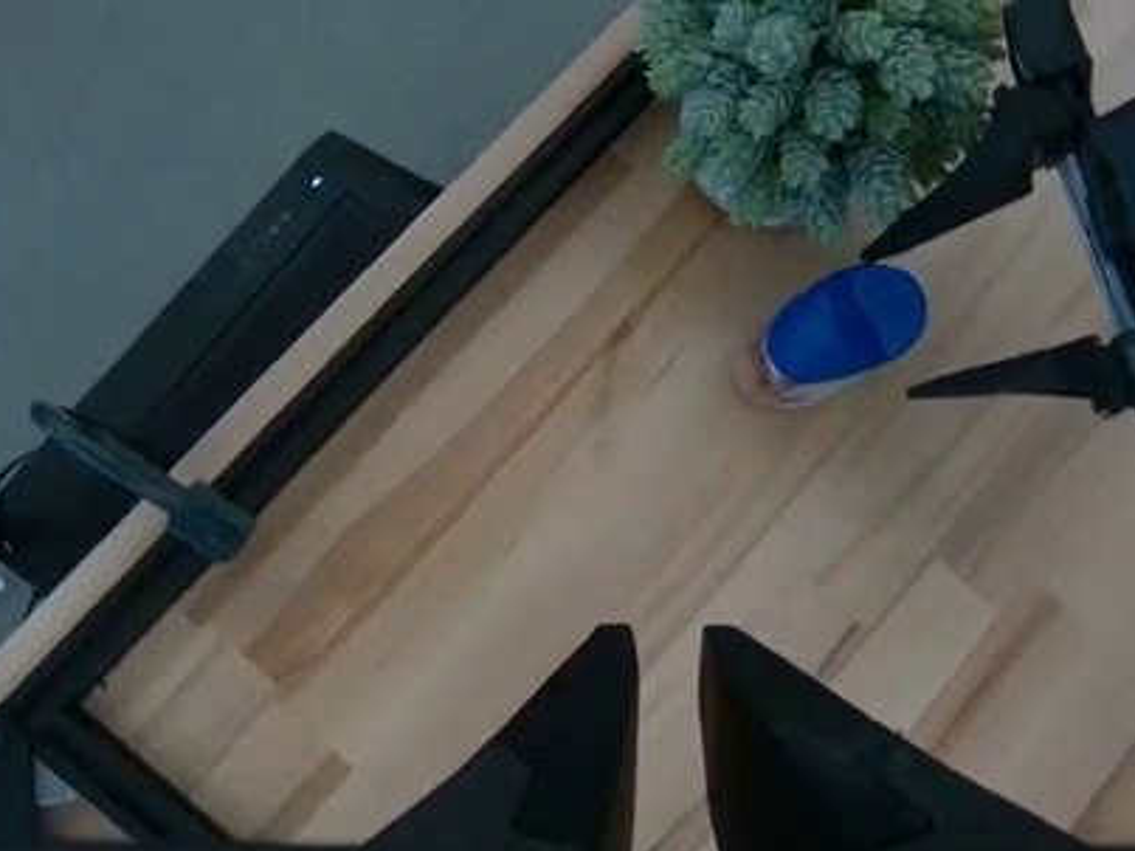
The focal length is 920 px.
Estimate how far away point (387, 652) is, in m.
0.41
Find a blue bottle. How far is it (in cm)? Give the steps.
Location: (849, 325)
Edge pixels: (805, 292), (855, 380)
Size in pixels = sqrt((855 - 805)^2 + (380 - 292)^2) = 101 px
Physical size: about 4.1 cm
Distance = focal length * physical size / size in pixels = 920 * 4.1 / 101 = 37.3 cm
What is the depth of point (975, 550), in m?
0.45
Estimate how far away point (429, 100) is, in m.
1.30
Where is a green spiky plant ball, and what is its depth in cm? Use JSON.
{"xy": [829, 88], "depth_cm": 33.1}
